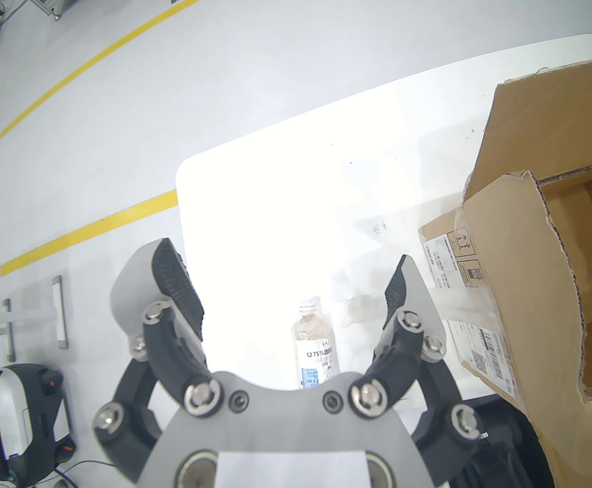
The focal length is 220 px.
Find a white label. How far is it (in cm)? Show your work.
Position in the image: (315, 355)
Edge pixels: (297, 364), (335, 361)
Size in the image = sqrt((335 - 297)^2 + (364 - 361)^2) = 38 px
True size: about 6.3 cm
Depth = focal length * true size / size in the image = 220 * 6.3 / 38 = 36.5 cm
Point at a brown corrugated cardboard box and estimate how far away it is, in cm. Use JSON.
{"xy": [519, 238], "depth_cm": 13.7}
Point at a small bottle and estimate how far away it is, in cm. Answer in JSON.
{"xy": [313, 334], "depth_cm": 35.9}
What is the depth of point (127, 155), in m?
1.348
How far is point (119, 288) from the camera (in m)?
0.093
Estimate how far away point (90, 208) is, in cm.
137.9
